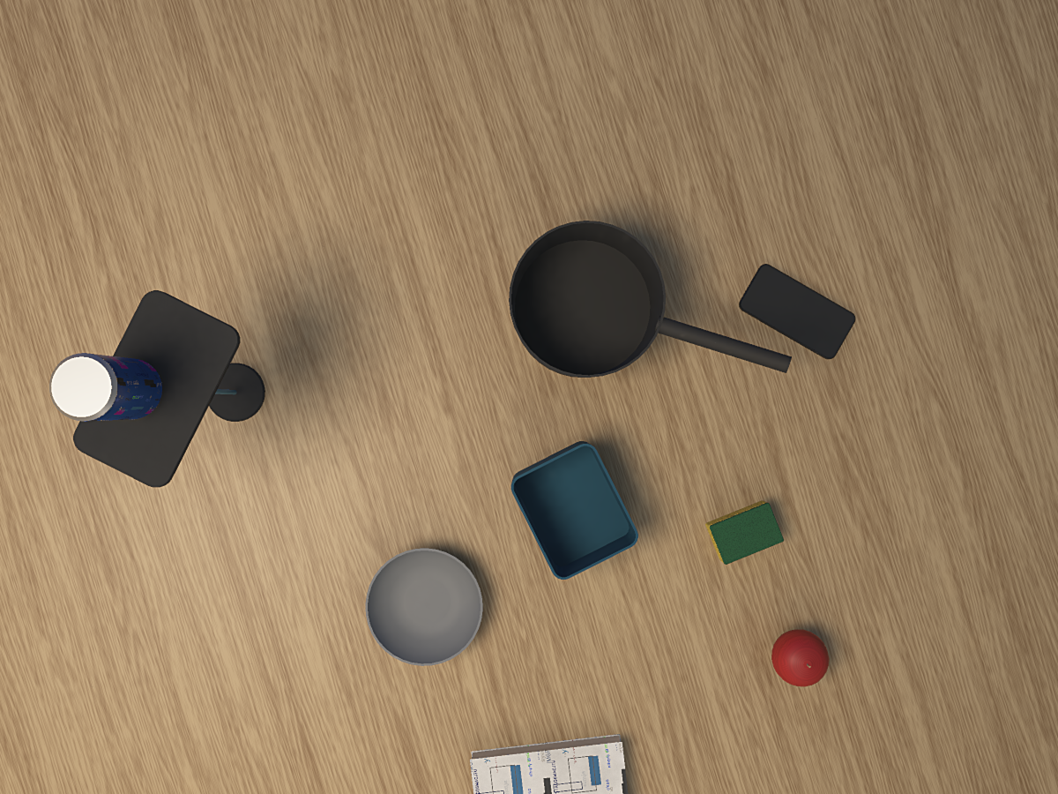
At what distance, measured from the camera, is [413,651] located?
4.289 ft

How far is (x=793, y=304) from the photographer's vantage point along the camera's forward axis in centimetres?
132.5

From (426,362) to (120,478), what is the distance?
45.5 centimetres

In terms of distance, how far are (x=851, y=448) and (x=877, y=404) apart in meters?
0.072

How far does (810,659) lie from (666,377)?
1.379 feet

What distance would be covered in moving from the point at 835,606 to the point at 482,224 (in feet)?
2.371

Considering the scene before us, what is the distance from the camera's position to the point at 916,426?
1332mm

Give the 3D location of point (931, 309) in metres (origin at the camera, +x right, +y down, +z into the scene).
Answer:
(0.561, -0.122, 1.333)

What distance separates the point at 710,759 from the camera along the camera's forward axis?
1328 millimetres

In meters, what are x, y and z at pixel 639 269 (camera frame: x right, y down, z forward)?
(0.153, -0.176, 1.321)

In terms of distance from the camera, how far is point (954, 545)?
133.1cm

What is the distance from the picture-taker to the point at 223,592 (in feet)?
4.364

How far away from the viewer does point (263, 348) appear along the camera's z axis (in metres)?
1.333

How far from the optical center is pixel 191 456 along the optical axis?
1.332 m
